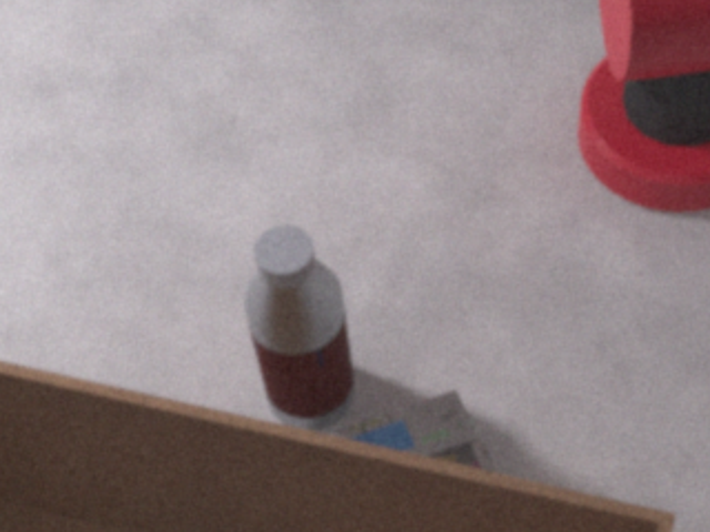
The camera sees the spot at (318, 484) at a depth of 0.640 metres.
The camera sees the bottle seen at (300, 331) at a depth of 0.717 metres.
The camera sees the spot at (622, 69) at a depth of 0.791 metres.
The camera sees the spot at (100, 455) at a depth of 0.687 metres.
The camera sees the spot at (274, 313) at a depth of 0.713 metres.
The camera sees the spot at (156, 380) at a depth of 0.828 metres.
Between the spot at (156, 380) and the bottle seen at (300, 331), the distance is 0.148 metres.
